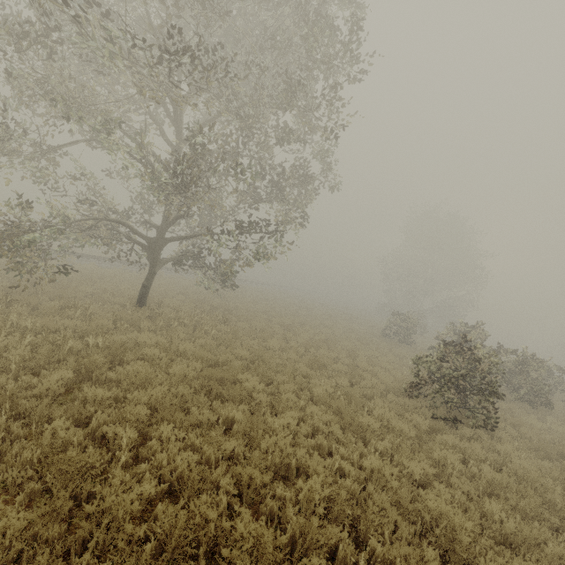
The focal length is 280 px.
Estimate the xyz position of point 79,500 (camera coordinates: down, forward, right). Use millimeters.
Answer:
(3027, 3930, -2818)

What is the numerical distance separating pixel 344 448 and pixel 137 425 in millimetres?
4554

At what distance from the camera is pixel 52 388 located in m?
5.52

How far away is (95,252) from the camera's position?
3356cm

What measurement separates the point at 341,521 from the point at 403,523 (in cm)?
95

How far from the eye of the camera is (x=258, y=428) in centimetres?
600

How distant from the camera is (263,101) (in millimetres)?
11109

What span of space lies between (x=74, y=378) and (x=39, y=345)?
1.93 m

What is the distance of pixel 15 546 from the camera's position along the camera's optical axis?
2.99 meters

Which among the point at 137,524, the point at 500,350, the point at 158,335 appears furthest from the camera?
the point at 500,350

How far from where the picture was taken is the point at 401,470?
625 cm

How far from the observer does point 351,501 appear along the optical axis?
4590 mm

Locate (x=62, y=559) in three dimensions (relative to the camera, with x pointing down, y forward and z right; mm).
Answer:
(2943, 3004, -2342)

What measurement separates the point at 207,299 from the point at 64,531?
1739 centimetres

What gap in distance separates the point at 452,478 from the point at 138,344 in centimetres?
923

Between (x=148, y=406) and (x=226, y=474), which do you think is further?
(x=148, y=406)

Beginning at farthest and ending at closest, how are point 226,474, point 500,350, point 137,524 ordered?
point 500,350
point 226,474
point 137,524

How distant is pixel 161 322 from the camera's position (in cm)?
1163

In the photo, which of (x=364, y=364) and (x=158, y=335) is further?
(x=364, y=364)

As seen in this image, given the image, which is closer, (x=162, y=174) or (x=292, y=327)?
(x=162, y=174)

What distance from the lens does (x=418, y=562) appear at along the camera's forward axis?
387 centimetres

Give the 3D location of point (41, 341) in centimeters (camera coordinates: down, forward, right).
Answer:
(153, 735, -628)
